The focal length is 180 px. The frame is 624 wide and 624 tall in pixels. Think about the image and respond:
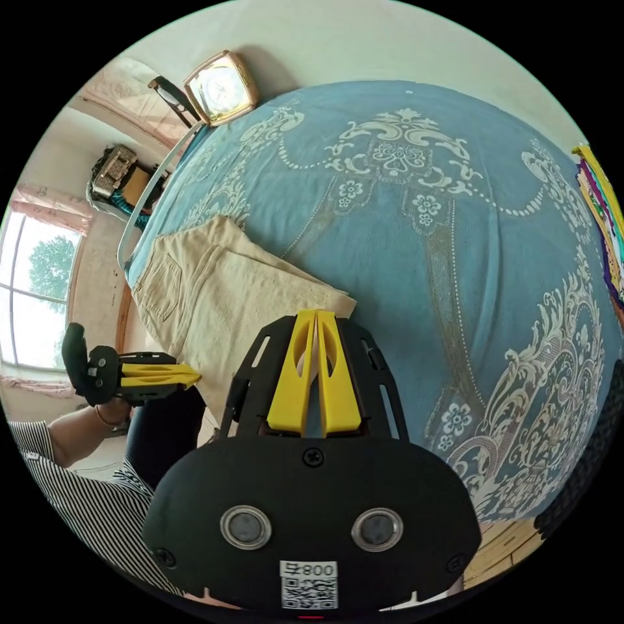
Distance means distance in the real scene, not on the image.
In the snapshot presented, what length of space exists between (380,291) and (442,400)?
0.420ft

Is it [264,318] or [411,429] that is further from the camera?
[264,318]

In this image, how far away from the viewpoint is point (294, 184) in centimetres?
24.8

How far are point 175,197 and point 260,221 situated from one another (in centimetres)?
49.9

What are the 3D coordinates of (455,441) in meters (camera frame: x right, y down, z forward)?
(0.146, 0.124, 0.125)

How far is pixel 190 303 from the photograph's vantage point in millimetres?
276

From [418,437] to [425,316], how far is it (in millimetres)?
121

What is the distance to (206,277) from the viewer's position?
26.6 centimetres

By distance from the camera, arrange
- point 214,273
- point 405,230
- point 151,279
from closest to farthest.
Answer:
point 405,230, point 214,273, point 151,279

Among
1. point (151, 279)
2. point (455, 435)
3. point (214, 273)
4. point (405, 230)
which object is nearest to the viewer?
point (455, 435)

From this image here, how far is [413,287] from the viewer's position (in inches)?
6.61

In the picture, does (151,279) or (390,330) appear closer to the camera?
(390,330)

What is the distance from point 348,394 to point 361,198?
234mm

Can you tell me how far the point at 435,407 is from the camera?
0.464 ft

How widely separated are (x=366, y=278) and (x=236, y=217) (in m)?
0.260

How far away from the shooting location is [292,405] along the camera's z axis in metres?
0.065

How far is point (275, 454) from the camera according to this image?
0.045 m

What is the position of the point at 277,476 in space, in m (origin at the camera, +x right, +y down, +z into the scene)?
(-0.010, 0.044, 0.039)

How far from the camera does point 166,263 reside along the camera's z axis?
1.141ft

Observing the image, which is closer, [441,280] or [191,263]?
[441,280]

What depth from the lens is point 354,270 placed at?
19.4 centimetres

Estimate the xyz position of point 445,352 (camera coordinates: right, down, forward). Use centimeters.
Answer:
(12.9, 3.2, 14.7)

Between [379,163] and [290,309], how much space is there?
0.813 feet
